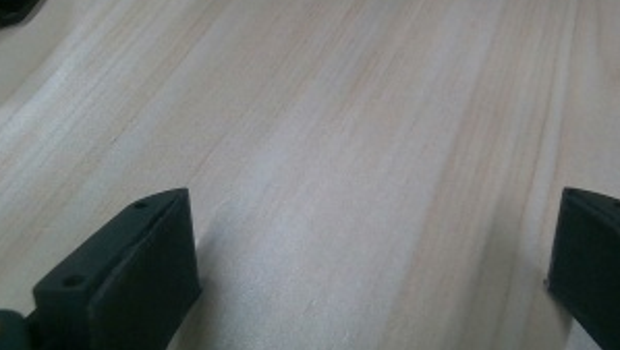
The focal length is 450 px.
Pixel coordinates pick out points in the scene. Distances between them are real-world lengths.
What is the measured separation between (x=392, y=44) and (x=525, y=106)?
0.044 m

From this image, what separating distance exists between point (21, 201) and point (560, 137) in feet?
0.468

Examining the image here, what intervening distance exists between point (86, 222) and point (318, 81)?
2.85 inches

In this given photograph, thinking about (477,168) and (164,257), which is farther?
(477,168)

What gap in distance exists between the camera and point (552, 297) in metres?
0.100

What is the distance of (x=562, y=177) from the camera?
0.116 meters

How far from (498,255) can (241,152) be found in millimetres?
70

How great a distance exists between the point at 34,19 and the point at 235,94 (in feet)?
0.240

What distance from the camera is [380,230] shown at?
4.29 inches

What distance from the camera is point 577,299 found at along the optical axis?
0.082m

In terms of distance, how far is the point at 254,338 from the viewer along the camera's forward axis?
0.097 m

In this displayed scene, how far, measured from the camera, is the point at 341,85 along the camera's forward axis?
0.433 feet

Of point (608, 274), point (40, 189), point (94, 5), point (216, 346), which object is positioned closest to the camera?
point (608, 274)

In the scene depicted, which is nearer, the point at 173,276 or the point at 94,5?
the point at 173,276

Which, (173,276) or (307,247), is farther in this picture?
(307,247)

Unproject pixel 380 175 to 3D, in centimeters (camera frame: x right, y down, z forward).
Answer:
(1.9, 0.0, 11.7)

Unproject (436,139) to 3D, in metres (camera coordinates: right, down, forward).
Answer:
(0.035, -0.010, 0.122)

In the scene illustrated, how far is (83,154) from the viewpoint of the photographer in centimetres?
12.1

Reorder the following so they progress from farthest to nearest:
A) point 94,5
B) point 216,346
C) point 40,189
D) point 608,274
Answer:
point 94,5
point 40,189
point 216,346
point 608,274

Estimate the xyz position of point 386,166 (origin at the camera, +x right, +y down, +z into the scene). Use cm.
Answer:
(2.0, -0.2, 11.8)

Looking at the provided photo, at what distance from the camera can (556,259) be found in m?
0.087

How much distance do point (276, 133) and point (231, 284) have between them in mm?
43

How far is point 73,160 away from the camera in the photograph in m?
0.121
